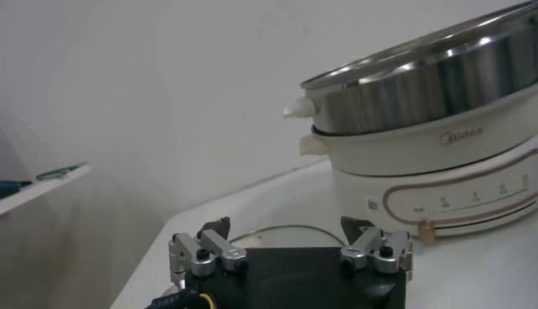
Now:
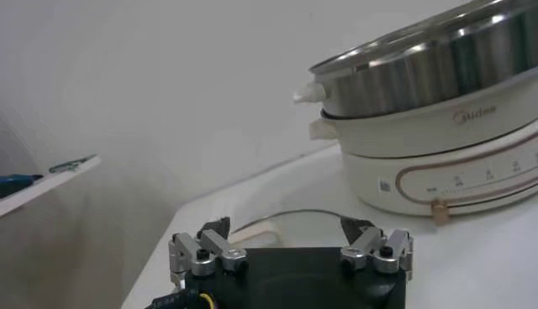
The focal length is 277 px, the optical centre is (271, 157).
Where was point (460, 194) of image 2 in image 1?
[447, 215]
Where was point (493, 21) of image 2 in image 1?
[480, 43]
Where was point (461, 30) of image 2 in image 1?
[449, 51]
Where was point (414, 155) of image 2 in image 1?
[402, 174]
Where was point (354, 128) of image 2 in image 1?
[343, 144]
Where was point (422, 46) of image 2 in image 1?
[410, 65]
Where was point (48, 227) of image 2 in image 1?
[34, 233]
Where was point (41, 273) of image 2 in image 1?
[24, 281]
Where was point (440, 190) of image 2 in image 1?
[427, 210]
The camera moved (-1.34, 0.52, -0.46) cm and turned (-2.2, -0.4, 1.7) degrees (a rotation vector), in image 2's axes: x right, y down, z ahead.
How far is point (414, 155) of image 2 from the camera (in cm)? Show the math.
In image 1: (402, 174)
Lens distortion: small
With the camera's turn undone = (402, 174) rotated by (2.2, 0.4, -1.7) degrees = (404, 159)
Disparity in x = 404 - 414 = -10 px
Pixels from centre = 404 - 271 = 133 px
Depth = (focal length × move right - pixels from centre × move ahead) / disparity = (277 × (-1.34) - 133 × (-0.46)) / (-10) = (-371.18 - (-61.18)) / (-10) = -310 / (-10) = 31.0 cm
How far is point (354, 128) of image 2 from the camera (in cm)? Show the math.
In image 1: (343, 144)
Lens distortion: small
With the camera's turn undone = (343, 144) rotated by (2.2, 0.4, -1.7) degrees = (345, 131)
Disparity in x = 345 - 354 = -9 px, too small to triangulate
Estimated depth ≈ 35.0 cm
